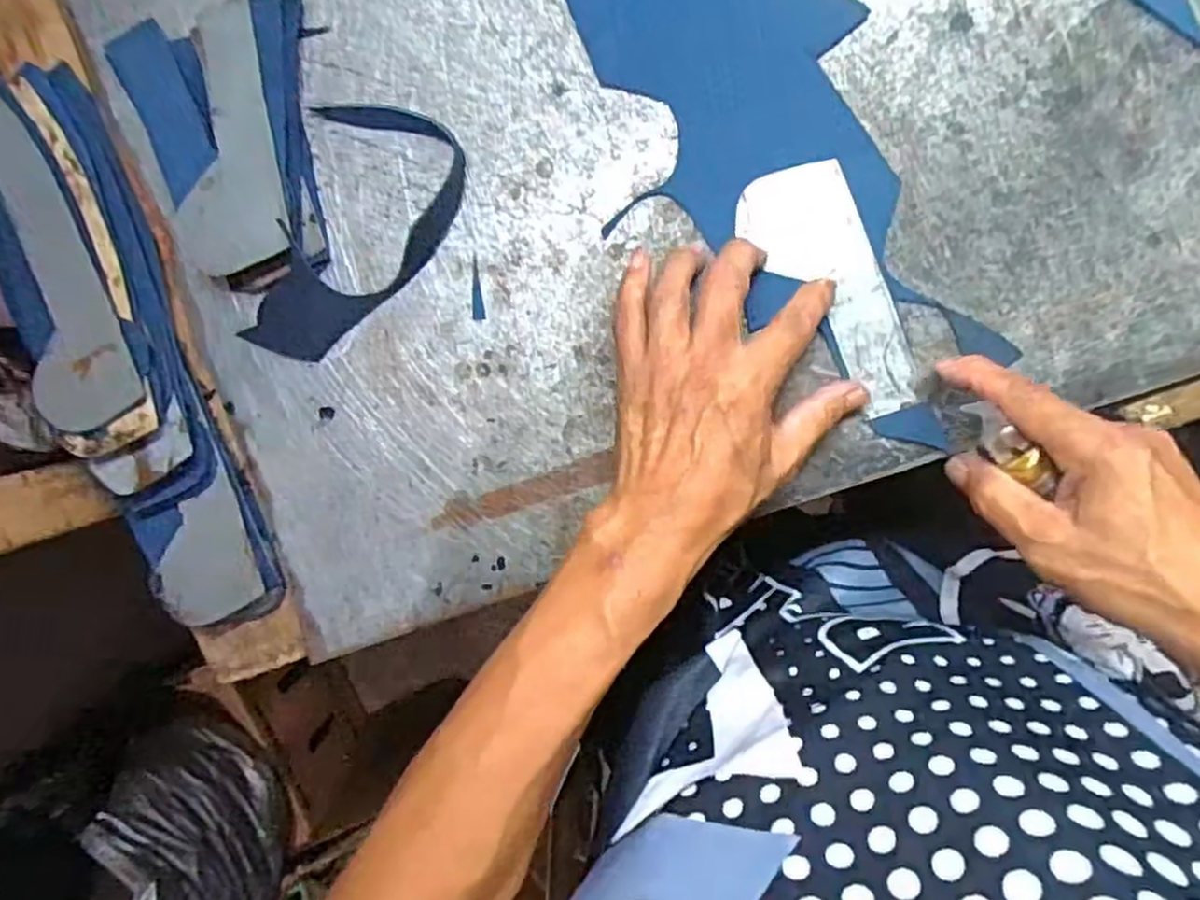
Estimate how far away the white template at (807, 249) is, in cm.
37.8
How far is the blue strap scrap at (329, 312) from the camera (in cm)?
39.1
